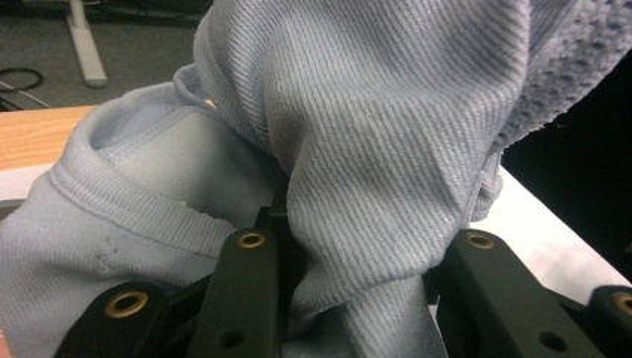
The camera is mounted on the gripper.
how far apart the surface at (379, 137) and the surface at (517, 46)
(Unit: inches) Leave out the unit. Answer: 1.2
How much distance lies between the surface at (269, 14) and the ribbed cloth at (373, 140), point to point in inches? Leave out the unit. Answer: 1.7
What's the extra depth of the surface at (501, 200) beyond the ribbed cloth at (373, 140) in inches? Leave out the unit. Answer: 17.0
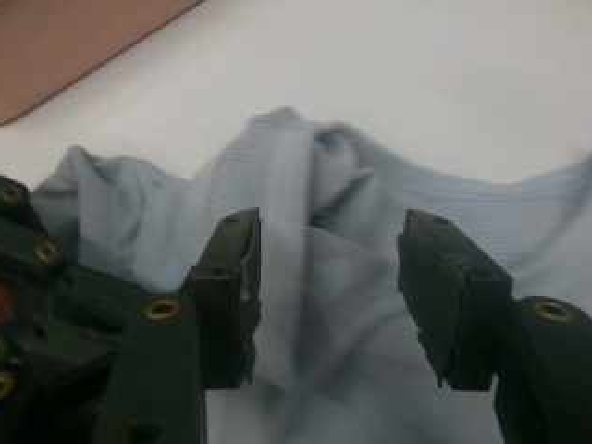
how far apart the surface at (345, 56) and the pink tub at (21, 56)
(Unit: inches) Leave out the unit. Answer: 8.7
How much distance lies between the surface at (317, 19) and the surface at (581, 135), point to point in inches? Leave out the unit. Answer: 8.1
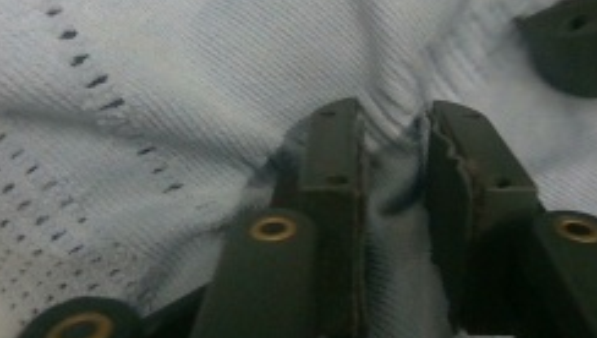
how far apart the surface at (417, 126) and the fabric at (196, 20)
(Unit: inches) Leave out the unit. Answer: 1.8
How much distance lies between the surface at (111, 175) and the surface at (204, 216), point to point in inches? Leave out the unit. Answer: 0.6
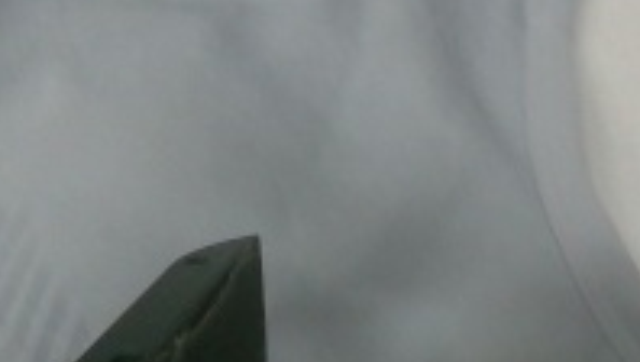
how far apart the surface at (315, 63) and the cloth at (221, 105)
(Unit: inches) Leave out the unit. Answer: 1.2
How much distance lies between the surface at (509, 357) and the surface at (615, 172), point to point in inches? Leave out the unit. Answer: 2.4
